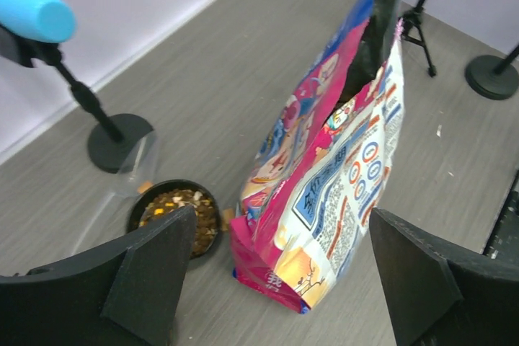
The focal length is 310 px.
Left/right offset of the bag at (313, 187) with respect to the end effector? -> Right: 2.4 centimeters
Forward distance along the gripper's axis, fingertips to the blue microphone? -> 18.1 centimeters
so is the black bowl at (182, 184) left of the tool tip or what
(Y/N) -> Y
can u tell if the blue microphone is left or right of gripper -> Left
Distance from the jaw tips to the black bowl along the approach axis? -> 20.3 centimeters
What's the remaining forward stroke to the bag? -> 6.8 centimeters
